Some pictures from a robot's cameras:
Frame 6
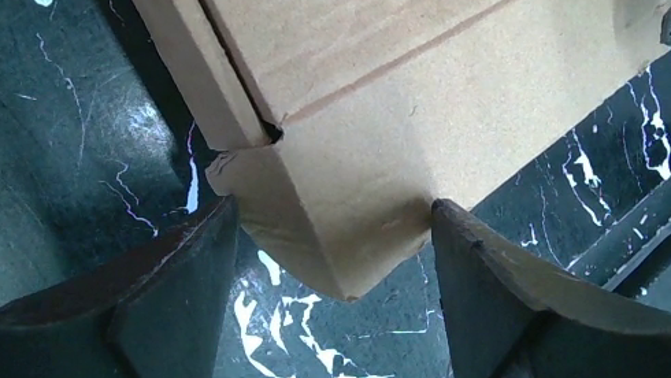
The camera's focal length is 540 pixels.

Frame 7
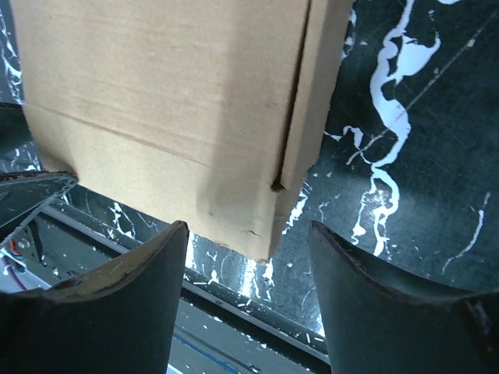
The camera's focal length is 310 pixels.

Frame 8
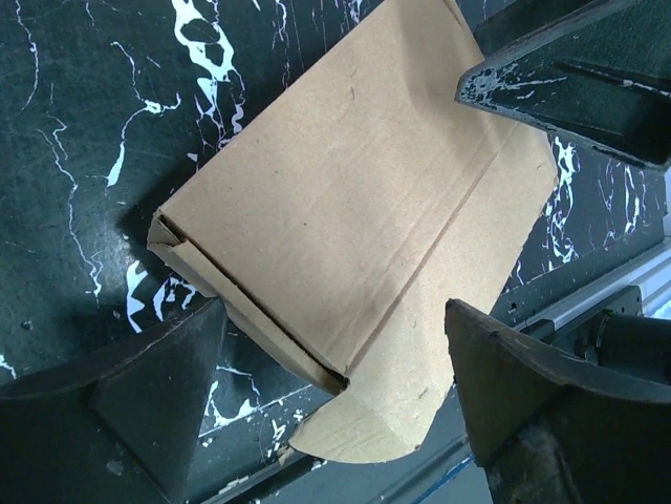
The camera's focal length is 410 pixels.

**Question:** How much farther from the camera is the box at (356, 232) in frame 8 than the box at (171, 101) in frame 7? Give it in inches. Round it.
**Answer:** 1 inch

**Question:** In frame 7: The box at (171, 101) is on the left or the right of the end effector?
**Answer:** left

